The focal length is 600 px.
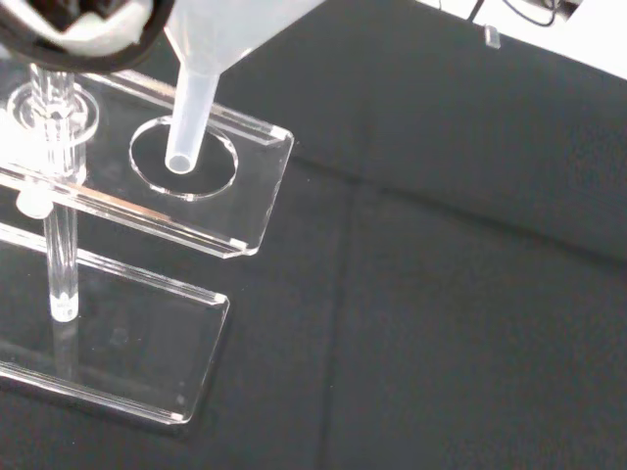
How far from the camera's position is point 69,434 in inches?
14.10

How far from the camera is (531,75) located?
77.8 cm

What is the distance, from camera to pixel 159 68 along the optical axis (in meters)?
0.57

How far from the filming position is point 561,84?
78.8cm

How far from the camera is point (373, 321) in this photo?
47.4 centimetres

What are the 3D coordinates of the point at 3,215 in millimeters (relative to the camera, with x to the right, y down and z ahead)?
(-221, -14, 428)

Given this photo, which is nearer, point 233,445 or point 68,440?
point 68,440

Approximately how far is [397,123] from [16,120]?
1.452 ft

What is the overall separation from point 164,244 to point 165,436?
14.5 centimetres

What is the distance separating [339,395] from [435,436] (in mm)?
76

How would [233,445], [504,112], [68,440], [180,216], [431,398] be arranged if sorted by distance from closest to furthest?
[180,216], [68,440], [233,445], [431,398], [504,112]

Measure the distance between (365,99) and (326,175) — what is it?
0.13 m

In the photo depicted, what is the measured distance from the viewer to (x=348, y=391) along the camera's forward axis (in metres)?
0.43

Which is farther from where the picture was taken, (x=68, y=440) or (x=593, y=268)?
(x=593, y=268)

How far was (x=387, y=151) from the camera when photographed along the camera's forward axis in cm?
60.2

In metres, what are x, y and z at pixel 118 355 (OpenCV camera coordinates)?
(-0.129, 0.079, 0.394)

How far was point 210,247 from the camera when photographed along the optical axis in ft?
0.81

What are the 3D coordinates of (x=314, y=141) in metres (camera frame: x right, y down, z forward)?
(-0.001, -0.091, 0.576)

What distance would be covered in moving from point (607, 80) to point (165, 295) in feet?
2.31

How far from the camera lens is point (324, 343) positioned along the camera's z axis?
1.472 ft

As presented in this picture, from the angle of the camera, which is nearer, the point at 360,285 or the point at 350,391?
the point at 350,391

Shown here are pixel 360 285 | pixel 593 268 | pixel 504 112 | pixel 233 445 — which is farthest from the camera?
pixel 504 112

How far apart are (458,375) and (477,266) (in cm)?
11.7
